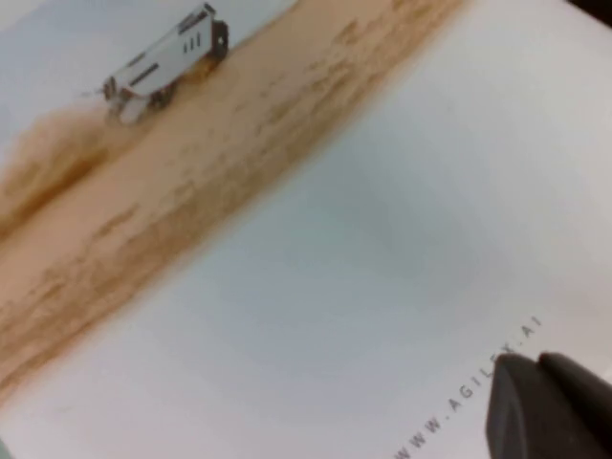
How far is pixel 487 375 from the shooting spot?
0.171 meters

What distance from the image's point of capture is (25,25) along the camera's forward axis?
0.243 m

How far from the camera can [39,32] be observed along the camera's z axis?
0.239m

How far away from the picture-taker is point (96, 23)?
236mm

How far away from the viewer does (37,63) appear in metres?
0.233

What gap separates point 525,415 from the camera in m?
0.089

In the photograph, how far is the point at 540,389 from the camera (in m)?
0.096

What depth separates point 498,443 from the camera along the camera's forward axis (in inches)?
4.25

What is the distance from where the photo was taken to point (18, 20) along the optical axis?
24.5cm

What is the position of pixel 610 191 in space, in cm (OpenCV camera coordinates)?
(9.7, -1.4, 18.1)
